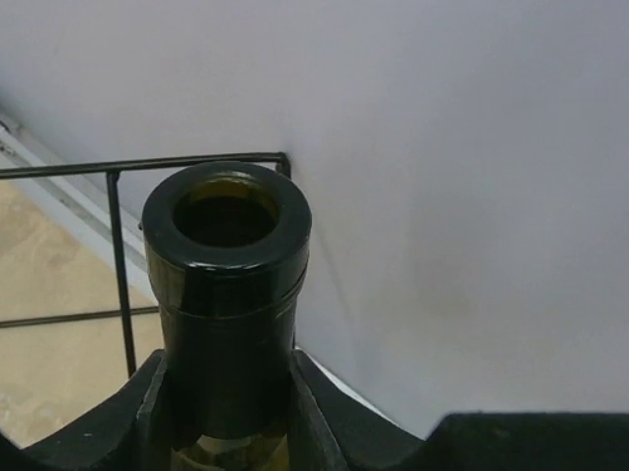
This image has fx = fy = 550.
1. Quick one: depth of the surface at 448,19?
approximately 162 mm
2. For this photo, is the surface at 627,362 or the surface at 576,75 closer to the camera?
the surface at 576,75
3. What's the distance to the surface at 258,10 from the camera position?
approximately 206 mm
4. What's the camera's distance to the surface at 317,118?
approximately 233 mm
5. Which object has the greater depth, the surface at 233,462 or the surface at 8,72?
the surface at 8,72
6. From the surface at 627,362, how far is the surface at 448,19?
approximately 152 mm
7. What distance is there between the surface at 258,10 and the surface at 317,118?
approximately 51 mm
